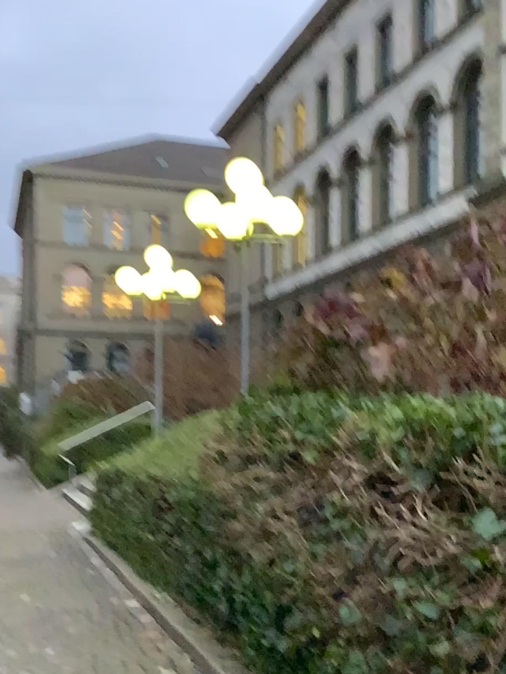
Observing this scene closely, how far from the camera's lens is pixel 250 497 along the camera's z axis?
475cm

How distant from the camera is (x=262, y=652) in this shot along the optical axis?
13.7 feet

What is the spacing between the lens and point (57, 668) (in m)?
4.79

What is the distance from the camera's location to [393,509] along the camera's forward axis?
3.18m

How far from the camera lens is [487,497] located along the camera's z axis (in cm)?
265

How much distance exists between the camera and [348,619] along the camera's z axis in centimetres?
320

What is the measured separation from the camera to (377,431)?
11.3 ft

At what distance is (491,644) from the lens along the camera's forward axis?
2.50m
